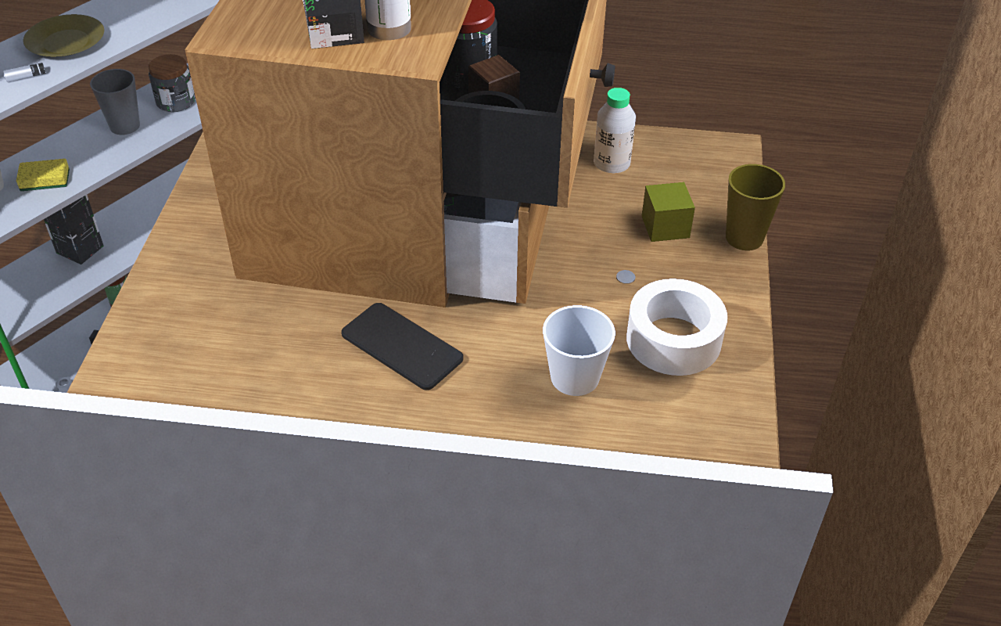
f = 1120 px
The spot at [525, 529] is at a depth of 1.12m.
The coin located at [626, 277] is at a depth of 1.44m.
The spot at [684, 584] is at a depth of 1.15m.
